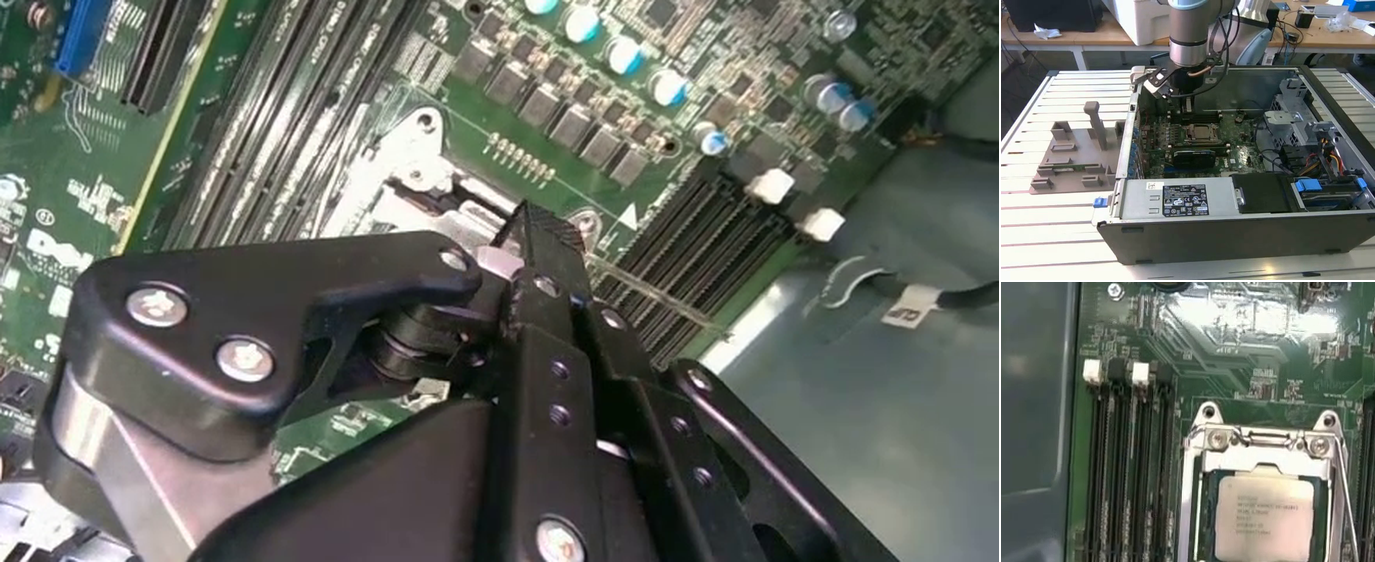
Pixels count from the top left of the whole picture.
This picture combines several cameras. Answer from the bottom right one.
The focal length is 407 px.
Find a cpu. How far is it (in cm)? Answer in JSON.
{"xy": [1265, 521], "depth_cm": 18.5}
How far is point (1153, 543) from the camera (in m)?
0.191
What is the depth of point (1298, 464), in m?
0.185
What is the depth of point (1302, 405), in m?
0.191
